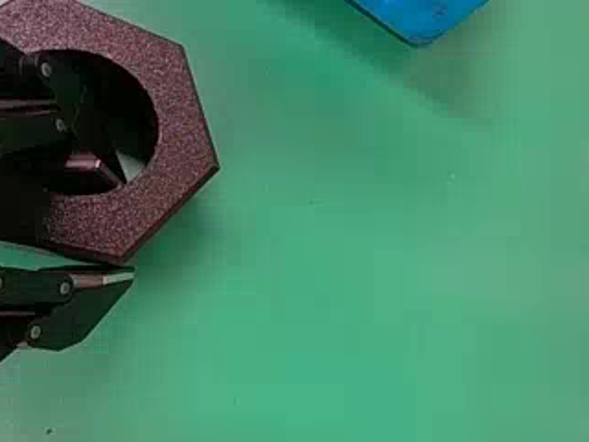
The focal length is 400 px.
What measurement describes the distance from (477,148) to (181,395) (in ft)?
0.86

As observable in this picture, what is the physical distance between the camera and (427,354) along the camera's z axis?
0.26 m

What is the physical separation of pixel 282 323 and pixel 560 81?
31.7 centimetres

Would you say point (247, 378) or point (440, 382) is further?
point (440, 382)

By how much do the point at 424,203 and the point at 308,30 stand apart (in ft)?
0.45

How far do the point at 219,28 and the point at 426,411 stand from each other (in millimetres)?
270

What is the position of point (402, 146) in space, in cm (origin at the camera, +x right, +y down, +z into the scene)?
(7.3, -5.1, 27.1)

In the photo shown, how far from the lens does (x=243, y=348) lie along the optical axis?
0.22m

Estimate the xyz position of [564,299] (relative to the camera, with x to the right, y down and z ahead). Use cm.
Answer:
(22.0, 6.4, 32.1)

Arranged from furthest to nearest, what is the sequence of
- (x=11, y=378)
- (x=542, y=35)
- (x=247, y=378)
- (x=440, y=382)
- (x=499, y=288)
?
(x=542, y=35) → (x=499, y=288) → (x=440, y=382) → (x=247, y=378) → (x=11, y=378)

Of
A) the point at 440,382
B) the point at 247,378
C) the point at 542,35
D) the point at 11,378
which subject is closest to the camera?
the point at 11,378

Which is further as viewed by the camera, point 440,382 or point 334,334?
point 440,382

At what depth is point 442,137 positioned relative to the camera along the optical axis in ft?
0.94

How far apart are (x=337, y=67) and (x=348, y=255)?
120 mm

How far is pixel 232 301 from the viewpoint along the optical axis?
0.713 ft

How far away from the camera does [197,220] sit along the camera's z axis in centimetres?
21.5

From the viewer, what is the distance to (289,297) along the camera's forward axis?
0.23 meters

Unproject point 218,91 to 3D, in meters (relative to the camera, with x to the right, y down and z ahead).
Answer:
(-0.043, -0.073, 0.225)

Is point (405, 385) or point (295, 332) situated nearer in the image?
point (295, 332)

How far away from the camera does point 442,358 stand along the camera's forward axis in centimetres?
26.8

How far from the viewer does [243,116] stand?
0.753ft

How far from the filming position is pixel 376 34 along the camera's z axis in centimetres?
27.0

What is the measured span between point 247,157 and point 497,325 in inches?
8.61
